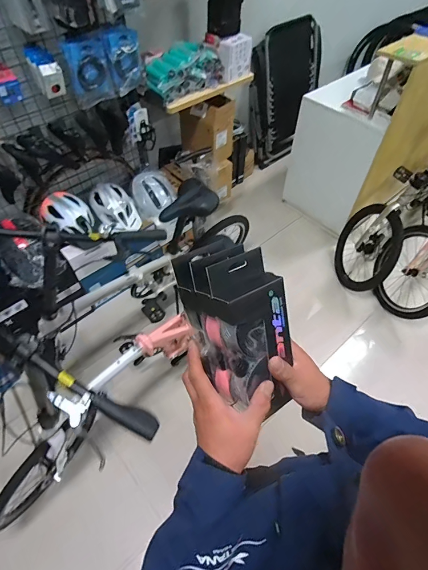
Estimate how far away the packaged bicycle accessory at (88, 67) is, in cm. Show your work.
Edge pixels: (79, 36), (99, 102)
Real size: about 27.9 cm
Size in the image = sqrt((99 - 79)^2 + (102 - 36)^2) = 69 px
Focal length: about 330 px
Distance from the camera = focal length * real size / size in the image = 330 * 27.9 / 69 = 133.4 cm
